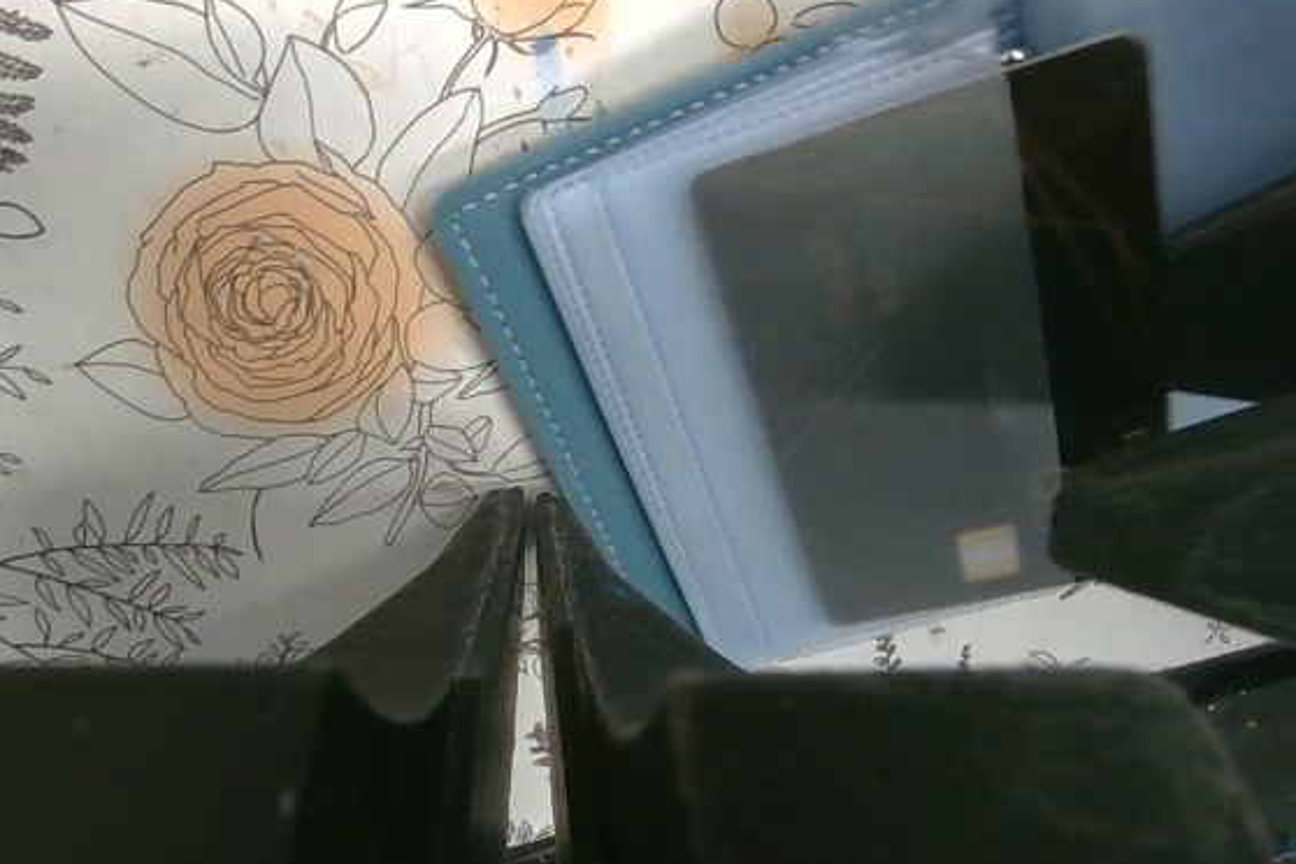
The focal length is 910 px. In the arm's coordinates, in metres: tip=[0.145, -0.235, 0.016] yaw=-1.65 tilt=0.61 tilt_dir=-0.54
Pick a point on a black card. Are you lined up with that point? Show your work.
Black card: at (934, 263)
Where the gripper would land, going straight down: (526, 515)
Offset right in the image: about 0.049 m
Offset up in the image: about 0.045 m
Image right, in the arm's axes = (cos(yaw), sin(yaw)) = (cos(-1.65), sin(-1.65)) = (-0.079, -0.997)
Image up, in the arm's axes = (-sin(yaw), cos(yaw)) = (0.997, -0.079)
Move = offset right * image right + offset up * image up = 0.049 * (-0.079, -0.997) + 0.045 * (0.997, -0.079) = (0.041, -0.052) m
Target = tip + move = (0.145, -0.235) + (0.041, -0.052) = (0.186, -0.287) m
Length of the move = sqrt(0.041^2 + (-0.052)^2) = 0.066 m
Lined up (within 0.02 m)? 0.066 >= 0.02, so no
